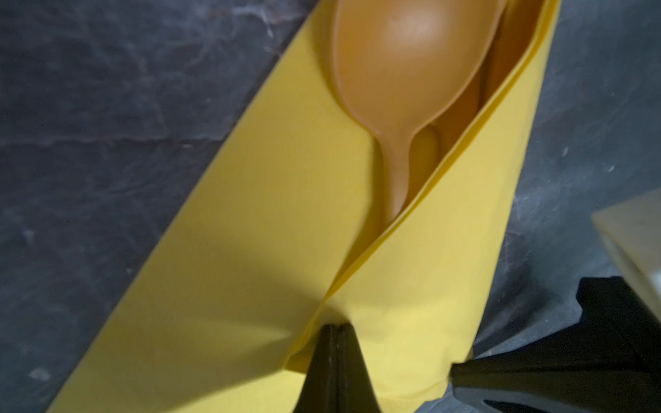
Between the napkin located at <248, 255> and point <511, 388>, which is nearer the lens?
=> napkin located at <248, 255>
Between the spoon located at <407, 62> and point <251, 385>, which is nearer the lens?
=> spoon located at <407, 62>
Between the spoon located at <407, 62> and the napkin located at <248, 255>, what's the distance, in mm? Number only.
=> 66
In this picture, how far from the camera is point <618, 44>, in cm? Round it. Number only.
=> 10
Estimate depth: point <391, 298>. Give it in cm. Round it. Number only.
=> 9
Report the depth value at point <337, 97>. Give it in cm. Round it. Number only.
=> 6
